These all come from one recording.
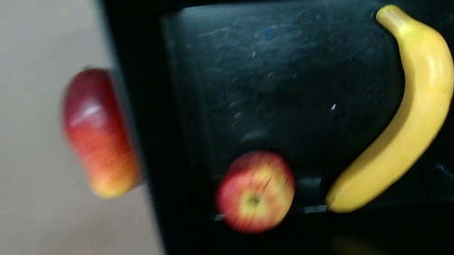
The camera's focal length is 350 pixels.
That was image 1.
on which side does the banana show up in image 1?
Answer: right
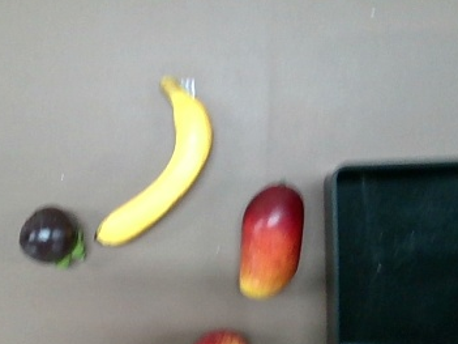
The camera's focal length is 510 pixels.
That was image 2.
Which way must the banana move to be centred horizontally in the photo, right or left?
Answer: right
